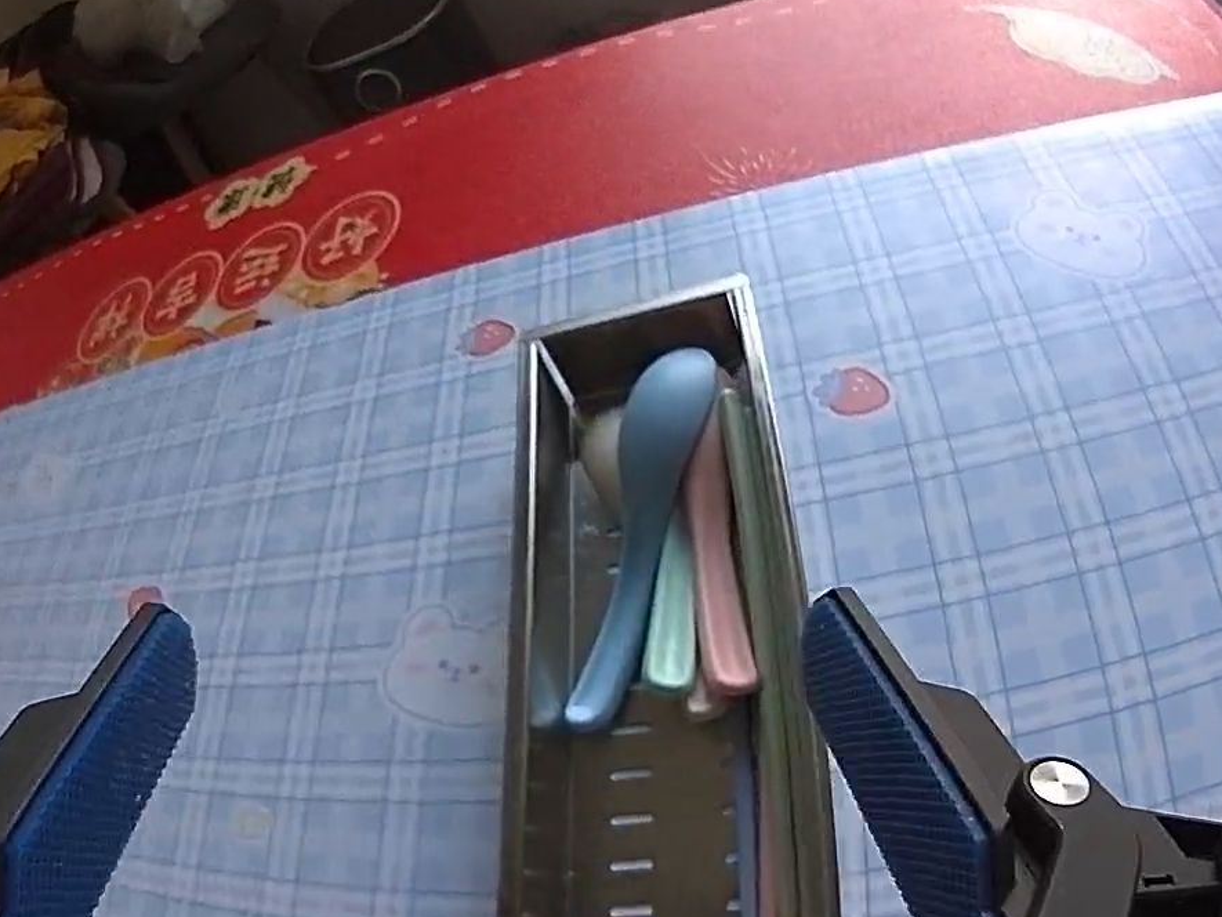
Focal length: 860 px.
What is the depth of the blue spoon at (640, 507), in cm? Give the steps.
Actual span ≈ 14.5 cm
Opposite edges: (577, 731), (686, 348)
Apparent span = √((686 − 577)² + (731 − 348)²) = 398 px
Depth = focal length × actual span / apparent span = 860 × 14.5 / 398 = 31.3 cm
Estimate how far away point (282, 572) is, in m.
0.382
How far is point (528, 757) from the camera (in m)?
0.243
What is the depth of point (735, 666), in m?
0.249
